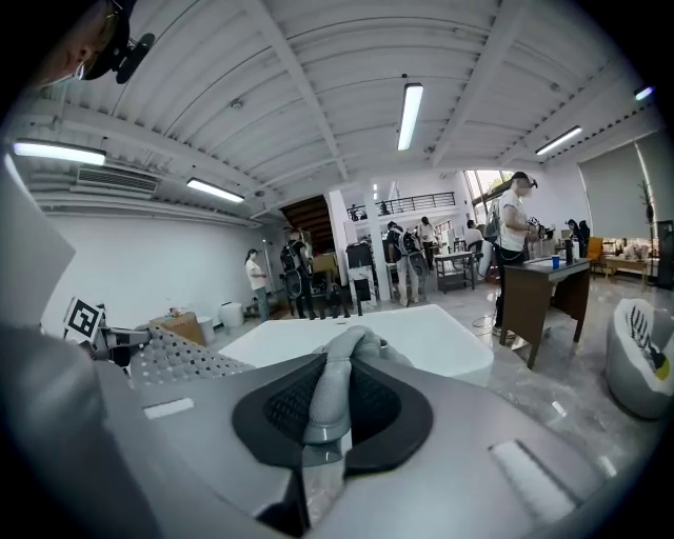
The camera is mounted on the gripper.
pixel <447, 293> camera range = 268 centimetres
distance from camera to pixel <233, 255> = 357 centimetres
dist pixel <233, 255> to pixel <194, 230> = 114 centimetres
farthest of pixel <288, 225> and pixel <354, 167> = Pixel <288, 225>
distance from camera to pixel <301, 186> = 319 centimetres
